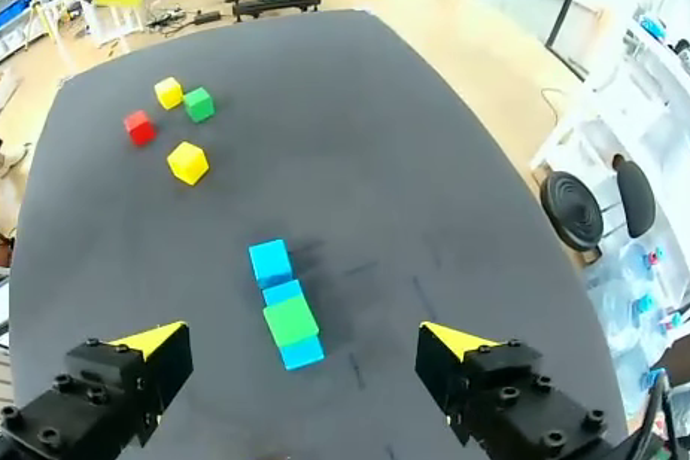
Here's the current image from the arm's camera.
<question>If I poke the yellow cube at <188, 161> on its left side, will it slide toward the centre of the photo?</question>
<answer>yes</answer>
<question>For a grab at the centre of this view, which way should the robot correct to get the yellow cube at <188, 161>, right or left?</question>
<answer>left</answer>
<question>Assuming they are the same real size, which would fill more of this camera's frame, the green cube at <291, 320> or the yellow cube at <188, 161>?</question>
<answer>the green cube</answer>
